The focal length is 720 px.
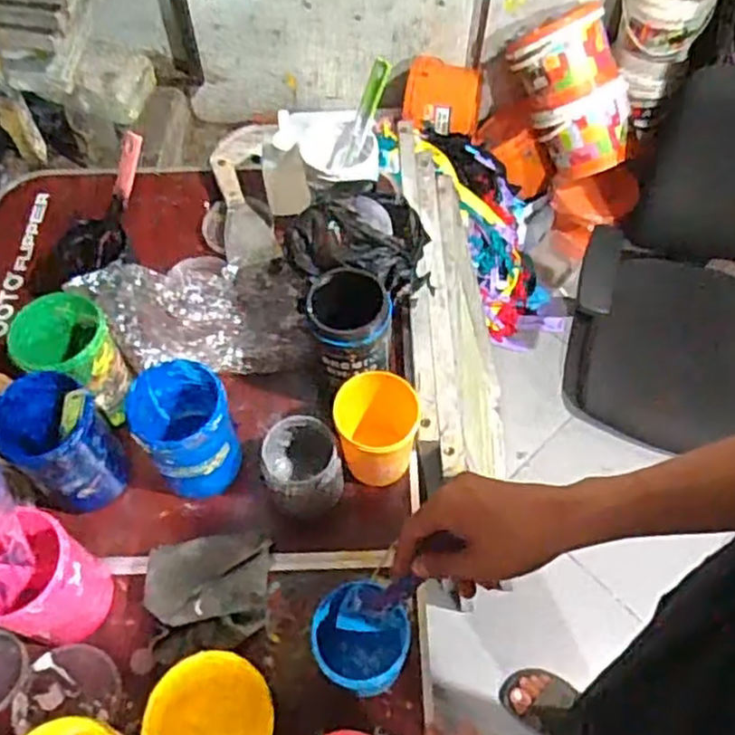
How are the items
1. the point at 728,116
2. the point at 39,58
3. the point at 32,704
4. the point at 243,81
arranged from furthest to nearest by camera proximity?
the point at 243,81 > the point at 728,116 > the point at 39,58 > the point at 32,704

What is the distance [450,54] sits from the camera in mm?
1784

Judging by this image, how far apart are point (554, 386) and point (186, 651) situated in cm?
118.4

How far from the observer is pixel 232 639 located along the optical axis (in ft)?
2.31

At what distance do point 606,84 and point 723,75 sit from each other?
0.22m

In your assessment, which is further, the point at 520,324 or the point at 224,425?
the point at 520,324

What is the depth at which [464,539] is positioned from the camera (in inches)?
19.73

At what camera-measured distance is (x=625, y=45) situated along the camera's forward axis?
146.0 centimetres

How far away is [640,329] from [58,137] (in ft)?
4.64

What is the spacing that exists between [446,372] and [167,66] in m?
1.37

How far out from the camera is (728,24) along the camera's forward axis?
1.44 m

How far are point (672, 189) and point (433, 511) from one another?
1.33 m

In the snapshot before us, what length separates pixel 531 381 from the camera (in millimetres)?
1646

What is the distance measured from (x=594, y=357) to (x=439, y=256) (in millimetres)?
806

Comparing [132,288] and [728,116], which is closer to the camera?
[132,288]

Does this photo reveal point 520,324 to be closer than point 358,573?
No

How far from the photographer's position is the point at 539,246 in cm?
171.8

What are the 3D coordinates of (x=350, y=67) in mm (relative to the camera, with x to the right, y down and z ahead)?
(-43, -773, 1833)

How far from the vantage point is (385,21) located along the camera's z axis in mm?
1711

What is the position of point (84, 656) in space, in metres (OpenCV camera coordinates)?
(-0.275, 0.281, 0.710)

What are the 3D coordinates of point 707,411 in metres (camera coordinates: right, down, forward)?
(0.741, 0.096, 1.553)

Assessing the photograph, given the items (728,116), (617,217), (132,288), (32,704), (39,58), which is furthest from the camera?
(617,217)

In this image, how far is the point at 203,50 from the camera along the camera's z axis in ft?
6.01
